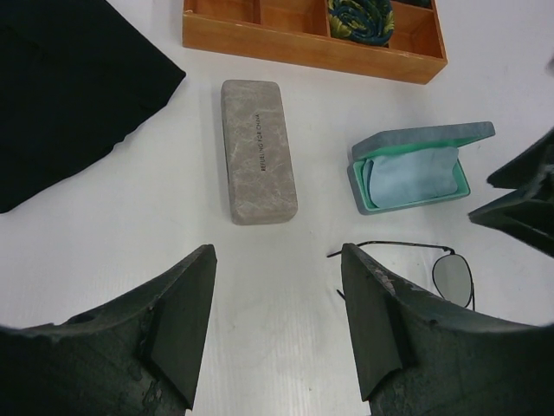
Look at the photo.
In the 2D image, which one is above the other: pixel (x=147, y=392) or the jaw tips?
The jaw tips
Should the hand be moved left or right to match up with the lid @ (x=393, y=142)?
Right
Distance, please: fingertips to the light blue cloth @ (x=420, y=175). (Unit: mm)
339 millimeters
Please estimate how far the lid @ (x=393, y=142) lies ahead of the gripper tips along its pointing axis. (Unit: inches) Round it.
7 inches
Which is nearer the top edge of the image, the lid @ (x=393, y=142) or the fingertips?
The lid @ (x=393, y=142)
